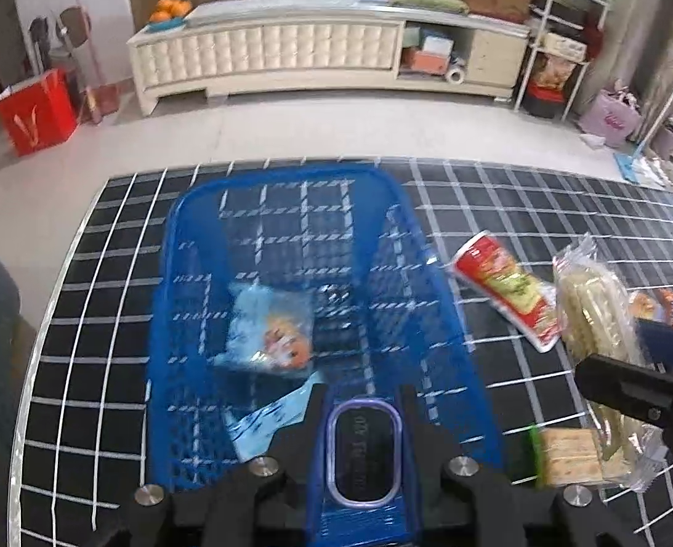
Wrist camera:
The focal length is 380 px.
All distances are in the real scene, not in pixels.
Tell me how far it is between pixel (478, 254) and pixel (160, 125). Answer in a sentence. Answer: In the real scene, pixel (478, 254) and pixel (160, 125) are separated by 150.8 centimetres, point to point.
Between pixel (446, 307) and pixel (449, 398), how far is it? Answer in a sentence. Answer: Going straight from pixel (449, 398) to pixel (446, 307) covers 5.5 centimetres.
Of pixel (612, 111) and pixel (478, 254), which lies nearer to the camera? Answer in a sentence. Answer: Of pixel (478, 254) and pixel (612, 111), the one nearer the lens is pixel (478, 254).
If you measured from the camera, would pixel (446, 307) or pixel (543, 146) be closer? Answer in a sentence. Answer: Of pixel (446, 307) and pixel (543, 146), nearest the camera position is pixel (446, 307).
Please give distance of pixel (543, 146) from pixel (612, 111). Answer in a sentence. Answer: The straight-line distance between pixel (543, 146) and pixel (612, 111) is 51.2 centimetres.
